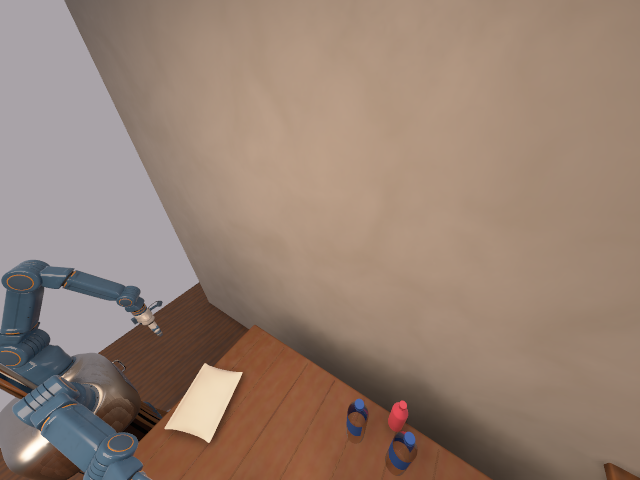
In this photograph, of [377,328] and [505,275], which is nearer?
[505,275]

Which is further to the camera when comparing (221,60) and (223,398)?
(223,398)

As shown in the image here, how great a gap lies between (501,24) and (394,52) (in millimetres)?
219

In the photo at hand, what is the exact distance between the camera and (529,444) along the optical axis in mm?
1034

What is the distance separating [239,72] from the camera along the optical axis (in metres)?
0.878

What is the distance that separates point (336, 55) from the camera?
0.668m

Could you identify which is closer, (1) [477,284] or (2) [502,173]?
(2) [502,173]

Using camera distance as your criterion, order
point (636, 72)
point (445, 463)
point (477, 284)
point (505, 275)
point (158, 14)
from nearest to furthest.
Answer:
point (636, 72) → point (505, 275) → point (477, 284) → point (445, 463) → point (158, 14)

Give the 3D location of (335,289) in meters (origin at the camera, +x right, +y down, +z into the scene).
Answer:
(0.083, 0.265, 1.240)

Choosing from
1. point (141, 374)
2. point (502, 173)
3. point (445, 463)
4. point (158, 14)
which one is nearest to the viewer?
point (502, 173)

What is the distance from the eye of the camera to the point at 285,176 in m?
1.021

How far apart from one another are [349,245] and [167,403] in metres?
2.090

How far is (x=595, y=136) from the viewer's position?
1.576ft

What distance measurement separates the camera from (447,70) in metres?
0.554

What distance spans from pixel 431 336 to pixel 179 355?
2293 mm

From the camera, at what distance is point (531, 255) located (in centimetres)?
65.4

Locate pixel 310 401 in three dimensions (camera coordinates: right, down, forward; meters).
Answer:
(-0.044, 0.743, 1.065)

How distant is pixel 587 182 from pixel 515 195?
12.4 cm

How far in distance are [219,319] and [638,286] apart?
282.0 centimetres

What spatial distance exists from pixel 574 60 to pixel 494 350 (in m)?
0.900

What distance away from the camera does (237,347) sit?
4.232 feet

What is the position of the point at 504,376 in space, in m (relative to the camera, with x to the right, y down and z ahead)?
(0.733, 0.542, 0.919)

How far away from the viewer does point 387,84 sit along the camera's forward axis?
0.635 m
